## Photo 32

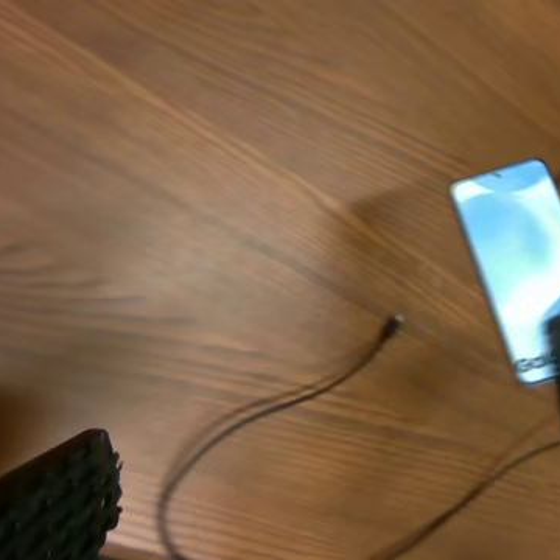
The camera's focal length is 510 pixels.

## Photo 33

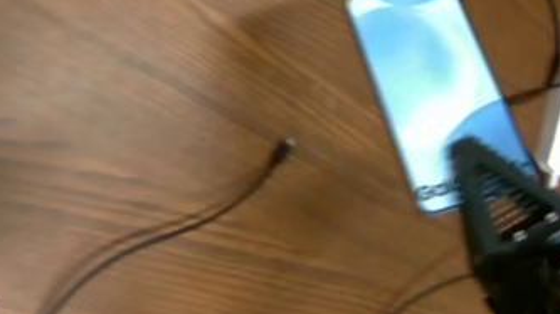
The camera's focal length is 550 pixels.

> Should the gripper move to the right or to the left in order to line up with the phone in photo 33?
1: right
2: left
1
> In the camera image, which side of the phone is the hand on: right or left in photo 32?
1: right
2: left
2
